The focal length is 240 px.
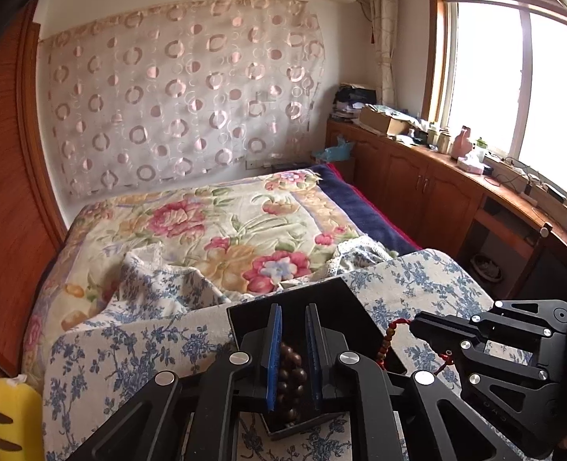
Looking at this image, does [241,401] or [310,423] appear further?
[310,423]

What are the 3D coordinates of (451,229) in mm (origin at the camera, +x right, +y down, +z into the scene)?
(958, -28, 1151)

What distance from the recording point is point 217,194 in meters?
1.172

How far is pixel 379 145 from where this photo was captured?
156.5 cm

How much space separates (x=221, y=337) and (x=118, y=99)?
1.915 m

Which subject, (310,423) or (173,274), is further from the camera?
(173,274)

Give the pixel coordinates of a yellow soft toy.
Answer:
[10, 429]

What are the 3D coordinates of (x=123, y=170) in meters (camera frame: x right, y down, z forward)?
(-1.275, -0.504, 1.603)

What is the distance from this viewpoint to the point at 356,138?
177.5 cm

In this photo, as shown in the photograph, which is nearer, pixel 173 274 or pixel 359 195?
pixel 173 274

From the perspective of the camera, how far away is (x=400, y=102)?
1703 millimetres

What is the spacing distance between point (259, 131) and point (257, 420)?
199.9cm

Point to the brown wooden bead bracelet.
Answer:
(291, 377)

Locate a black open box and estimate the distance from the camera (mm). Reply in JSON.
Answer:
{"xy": [294, 310], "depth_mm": 248}

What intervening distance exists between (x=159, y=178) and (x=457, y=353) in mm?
2068

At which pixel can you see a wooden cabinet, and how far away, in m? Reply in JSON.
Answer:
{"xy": [433, 195], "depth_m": 1.234}

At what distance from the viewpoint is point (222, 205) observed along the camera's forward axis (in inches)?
42.98

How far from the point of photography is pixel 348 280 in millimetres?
331

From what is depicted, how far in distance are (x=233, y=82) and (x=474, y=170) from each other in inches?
68.74

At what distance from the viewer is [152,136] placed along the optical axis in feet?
5.166

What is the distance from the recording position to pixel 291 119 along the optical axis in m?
1.918
